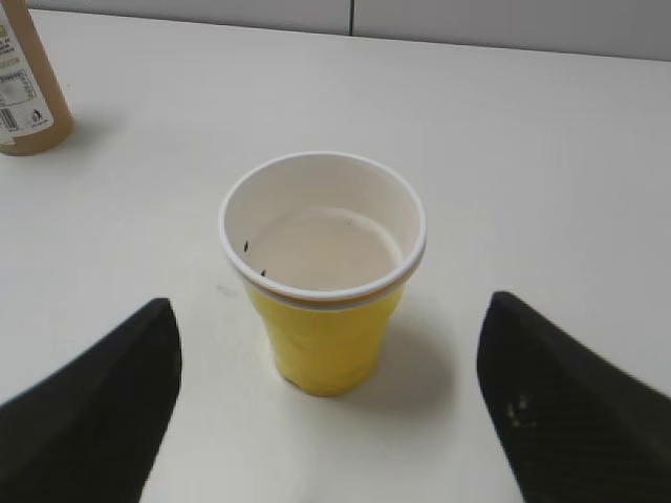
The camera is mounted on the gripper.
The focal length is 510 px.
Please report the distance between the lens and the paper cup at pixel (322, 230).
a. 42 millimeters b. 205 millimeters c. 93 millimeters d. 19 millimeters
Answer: b
